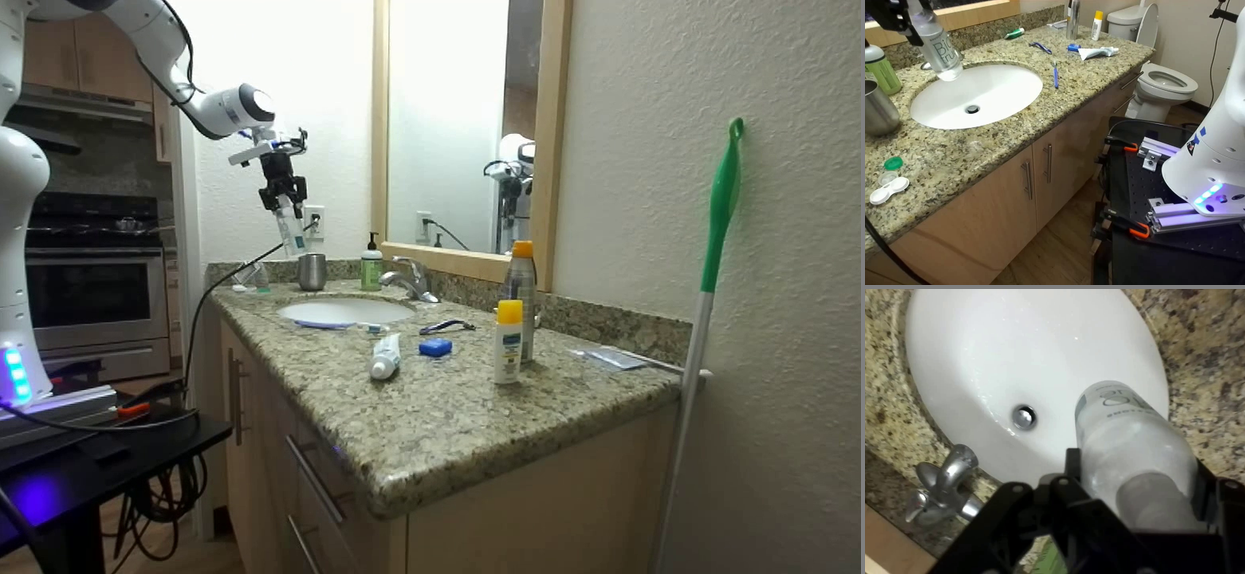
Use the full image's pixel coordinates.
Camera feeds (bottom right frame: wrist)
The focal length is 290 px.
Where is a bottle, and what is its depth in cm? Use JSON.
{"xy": [1130, 439], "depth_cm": 14.0}
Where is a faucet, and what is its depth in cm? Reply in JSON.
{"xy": [945, 483], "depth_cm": 39.7}
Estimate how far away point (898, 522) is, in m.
0.45
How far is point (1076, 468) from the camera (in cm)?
13.9
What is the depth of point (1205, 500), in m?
0.14
